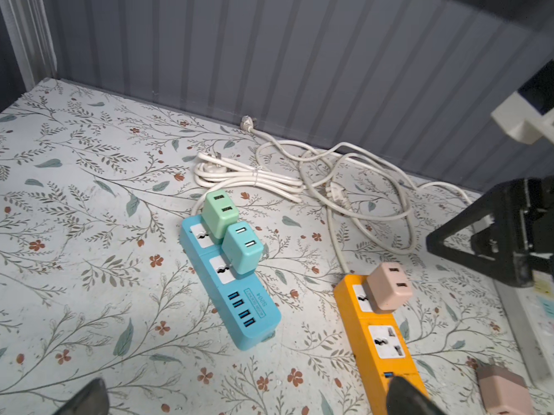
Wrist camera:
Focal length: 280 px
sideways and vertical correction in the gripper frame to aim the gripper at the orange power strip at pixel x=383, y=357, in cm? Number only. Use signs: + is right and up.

[14.6, -15.3]

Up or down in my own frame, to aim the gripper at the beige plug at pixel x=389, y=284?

down

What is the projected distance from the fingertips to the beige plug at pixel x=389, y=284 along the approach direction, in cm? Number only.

18.4

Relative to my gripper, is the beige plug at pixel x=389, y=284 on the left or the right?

right

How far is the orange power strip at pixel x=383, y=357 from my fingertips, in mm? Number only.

257

